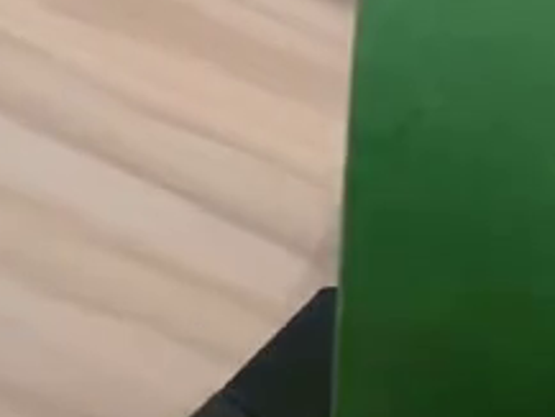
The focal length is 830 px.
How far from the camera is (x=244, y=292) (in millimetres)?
319

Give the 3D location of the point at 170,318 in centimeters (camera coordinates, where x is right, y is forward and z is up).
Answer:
(-3.8, 31.3, -4.0)

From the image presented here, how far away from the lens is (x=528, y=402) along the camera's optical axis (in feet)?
0.20

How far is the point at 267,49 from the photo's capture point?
36.5 cm

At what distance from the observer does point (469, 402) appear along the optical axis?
6.1 centimetres

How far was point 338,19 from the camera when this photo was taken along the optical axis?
0.38 m

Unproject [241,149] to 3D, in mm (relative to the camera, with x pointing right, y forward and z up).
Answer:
(-14, 344, 24)

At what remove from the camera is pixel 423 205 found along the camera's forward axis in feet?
0.20

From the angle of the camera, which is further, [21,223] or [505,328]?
[21,223]

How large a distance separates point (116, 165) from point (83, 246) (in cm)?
3.6

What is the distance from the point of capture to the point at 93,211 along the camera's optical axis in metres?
0.33

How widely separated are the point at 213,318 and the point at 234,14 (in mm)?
140

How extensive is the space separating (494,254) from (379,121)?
0.01m

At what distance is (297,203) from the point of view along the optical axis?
0.34m

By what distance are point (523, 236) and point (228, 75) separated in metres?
0.31

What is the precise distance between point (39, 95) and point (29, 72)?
12 mm

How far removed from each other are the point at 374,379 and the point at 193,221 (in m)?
0.27

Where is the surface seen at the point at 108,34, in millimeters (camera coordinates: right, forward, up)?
(-71, 363, 75)

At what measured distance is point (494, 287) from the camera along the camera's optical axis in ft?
0.20

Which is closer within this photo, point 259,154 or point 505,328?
point 505,328
